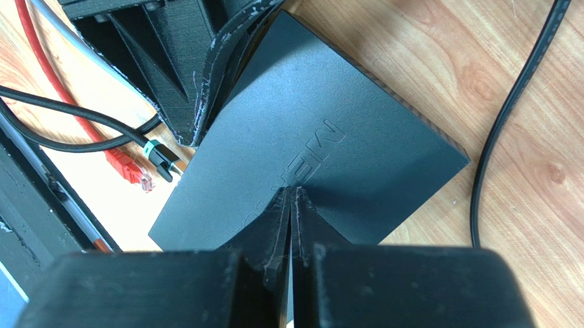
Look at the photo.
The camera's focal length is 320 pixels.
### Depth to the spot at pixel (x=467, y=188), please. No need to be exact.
147 millimeters

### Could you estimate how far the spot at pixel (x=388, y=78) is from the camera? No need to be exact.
147 millimeters

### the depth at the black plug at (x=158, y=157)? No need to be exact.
191 millimeters

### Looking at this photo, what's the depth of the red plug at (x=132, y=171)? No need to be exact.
219 millimeters

